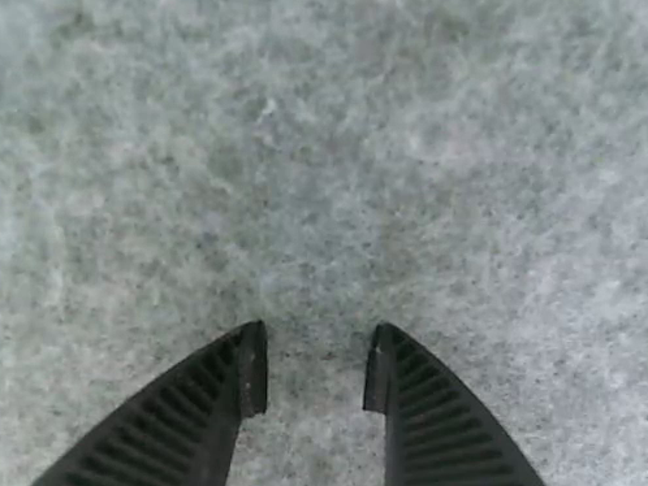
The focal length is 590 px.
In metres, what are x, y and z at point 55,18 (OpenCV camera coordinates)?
(-0.044, -0.037, 0.094)

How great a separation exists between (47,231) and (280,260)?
1.67 inches

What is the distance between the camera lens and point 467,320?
0.115 meters

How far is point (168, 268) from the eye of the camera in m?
0.108

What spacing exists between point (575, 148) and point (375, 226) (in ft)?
0.123

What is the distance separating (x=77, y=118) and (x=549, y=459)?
0.113 m

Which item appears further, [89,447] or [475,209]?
[475,209]

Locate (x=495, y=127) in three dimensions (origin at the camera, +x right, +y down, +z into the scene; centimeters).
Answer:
(3.0, -2.0, 10.5)

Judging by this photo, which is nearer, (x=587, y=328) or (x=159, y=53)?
(x=159, y=53)

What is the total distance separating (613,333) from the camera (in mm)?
118

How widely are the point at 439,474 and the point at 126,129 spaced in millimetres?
75

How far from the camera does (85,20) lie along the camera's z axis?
95 mm

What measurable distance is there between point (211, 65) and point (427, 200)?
45 mm

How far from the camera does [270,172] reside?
4.11 inches

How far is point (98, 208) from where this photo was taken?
0.340ft

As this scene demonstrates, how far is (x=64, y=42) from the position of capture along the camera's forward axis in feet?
0.312

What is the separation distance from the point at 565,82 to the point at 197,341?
81mm

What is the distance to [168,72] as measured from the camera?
98mm

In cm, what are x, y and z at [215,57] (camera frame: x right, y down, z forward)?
(-1.8, -3.1, 9.8)

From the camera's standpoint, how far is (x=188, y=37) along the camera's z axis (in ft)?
0.317
